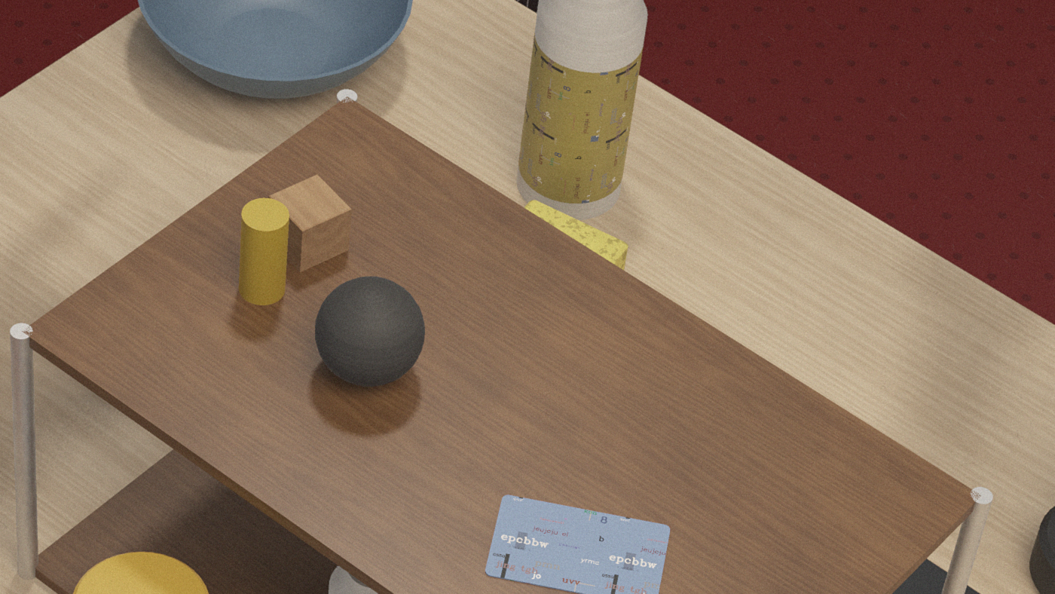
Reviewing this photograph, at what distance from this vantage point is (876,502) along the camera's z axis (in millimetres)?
1631

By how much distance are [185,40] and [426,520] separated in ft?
2.01

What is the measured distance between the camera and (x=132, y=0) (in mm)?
3450

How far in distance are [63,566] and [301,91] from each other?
0.40 meters

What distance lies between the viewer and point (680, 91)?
3.43 meters

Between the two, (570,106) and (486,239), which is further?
(570,106)

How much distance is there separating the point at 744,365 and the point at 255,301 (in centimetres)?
26.0

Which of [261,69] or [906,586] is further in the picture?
[261,69]

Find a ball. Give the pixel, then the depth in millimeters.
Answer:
(369, 331), 1614 millimeters

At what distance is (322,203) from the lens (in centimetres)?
170.1

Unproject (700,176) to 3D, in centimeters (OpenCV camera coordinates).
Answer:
(11.3, -7.9, 208.0)

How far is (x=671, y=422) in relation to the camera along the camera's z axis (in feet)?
5.43

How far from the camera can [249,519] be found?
182.9 centimetres

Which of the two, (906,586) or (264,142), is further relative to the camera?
(264,142)

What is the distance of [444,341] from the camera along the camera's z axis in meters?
1.68

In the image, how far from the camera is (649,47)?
11.401ft

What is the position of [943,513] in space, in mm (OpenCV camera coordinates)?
(212, 111, 1630)

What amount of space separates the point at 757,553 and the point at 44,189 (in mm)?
623

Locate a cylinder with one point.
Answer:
(263, 251)
